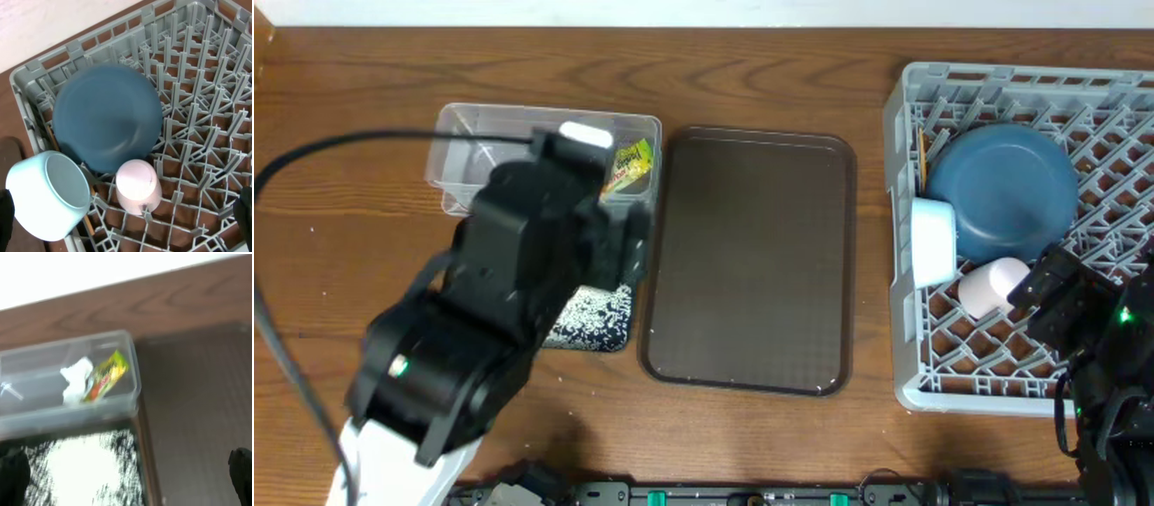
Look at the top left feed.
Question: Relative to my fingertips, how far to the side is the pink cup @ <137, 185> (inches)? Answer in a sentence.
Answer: Lining my fingers up with the pink cup @ <137, 185> takes a sideways move of 0.8 in to the right.

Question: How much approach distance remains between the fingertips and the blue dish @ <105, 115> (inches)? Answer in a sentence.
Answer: To be level with the blue dish @ <105, 115>, the gripper must still advance 10.4 in.

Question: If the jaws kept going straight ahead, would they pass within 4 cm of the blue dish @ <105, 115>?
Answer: No.

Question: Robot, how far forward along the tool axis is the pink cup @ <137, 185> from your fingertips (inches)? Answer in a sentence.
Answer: The remaining forward travel before the fingers are even with the pink cup @ <137, 185> is 6.8 in.

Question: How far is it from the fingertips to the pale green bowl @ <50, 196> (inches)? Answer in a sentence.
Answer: Measured from the fingertips, the pale green bowl @ <50, 196> is 7.4 in away.

